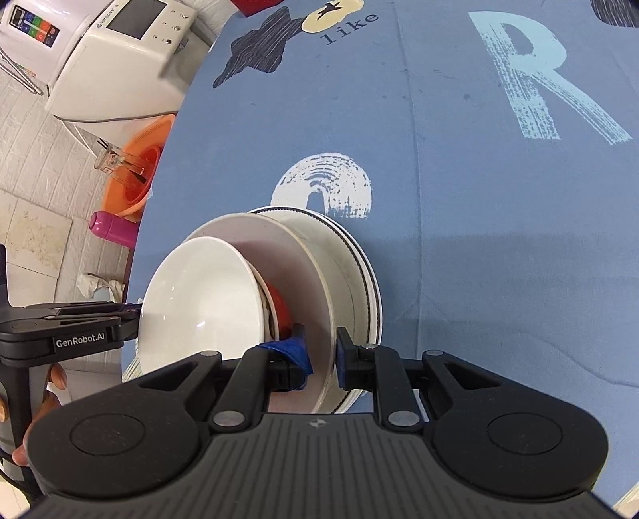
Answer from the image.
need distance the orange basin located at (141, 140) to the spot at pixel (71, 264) roughly 44.4 cm
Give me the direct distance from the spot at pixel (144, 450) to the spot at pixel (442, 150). roughly 24.7 cm
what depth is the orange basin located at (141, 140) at roughly 71.6 cm
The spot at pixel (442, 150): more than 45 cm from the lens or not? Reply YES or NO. NO
